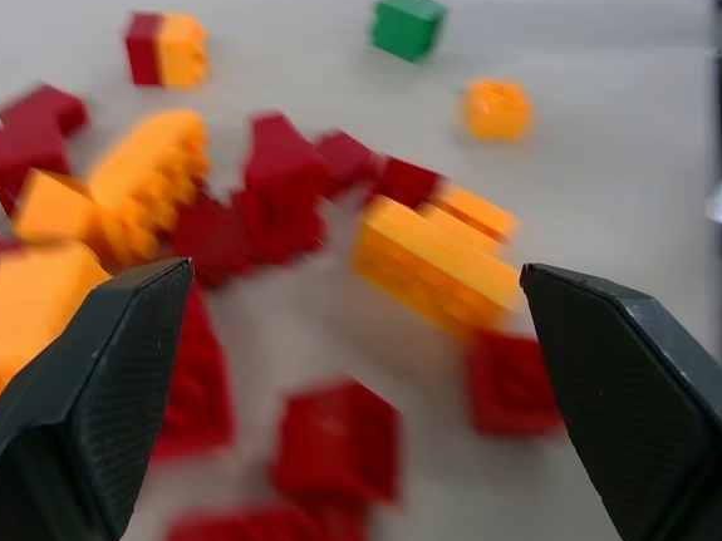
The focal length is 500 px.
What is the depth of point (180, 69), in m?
0.28
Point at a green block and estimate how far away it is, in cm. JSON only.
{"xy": [407, 24], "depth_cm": 31.7}
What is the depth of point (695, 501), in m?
0.06
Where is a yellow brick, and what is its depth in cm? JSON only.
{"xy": [181, 37], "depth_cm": 27.1}
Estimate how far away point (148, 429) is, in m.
0.08
